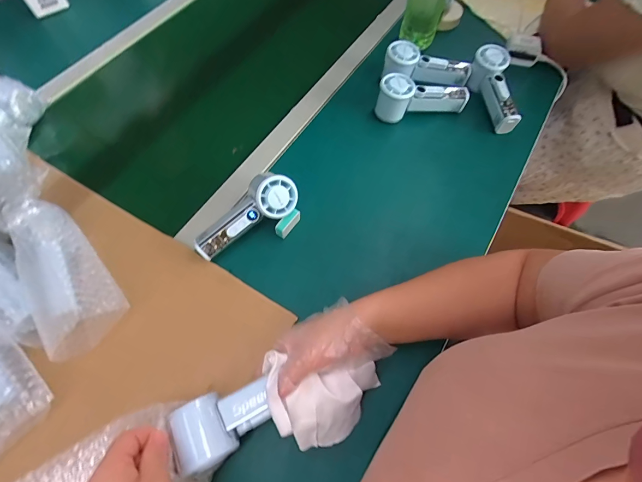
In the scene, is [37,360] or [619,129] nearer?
[37,360]

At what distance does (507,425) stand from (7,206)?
0.560m

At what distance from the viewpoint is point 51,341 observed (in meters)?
0.376

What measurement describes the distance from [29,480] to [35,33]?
91.1 centimetres

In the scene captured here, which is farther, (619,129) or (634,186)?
(634,186)

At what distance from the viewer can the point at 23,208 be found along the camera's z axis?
41.2cm

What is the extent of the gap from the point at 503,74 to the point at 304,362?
0.576 m

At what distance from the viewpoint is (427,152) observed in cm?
60.1

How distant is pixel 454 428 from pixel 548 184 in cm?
81.2

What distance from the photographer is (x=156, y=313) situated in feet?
1.387

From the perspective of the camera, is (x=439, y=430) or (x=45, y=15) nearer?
(x=439, y=430)

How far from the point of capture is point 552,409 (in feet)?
0.691

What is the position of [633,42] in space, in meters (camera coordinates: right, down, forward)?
(0.552, -0.349, 0.594)

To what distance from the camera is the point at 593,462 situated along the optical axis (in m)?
0.182

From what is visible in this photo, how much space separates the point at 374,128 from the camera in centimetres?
59.5

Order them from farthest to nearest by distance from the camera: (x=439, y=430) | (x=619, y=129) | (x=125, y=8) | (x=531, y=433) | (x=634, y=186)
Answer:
(x=125, y=8) → (x=634, y=186) → (x=619, y=129) → (x=439, y=430) → (x=531, y=433)

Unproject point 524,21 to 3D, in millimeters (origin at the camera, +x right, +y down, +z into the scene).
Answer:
(442, -475, 730)

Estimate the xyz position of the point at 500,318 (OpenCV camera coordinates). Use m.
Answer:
(0.198, 0.086, 0.372)

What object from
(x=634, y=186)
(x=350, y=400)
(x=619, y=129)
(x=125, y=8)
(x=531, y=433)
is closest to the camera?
(x=531, y=433)

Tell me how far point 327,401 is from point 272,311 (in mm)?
133

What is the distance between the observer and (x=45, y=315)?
386 mm

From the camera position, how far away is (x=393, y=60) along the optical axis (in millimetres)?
570

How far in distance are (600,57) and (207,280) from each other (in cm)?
78.8
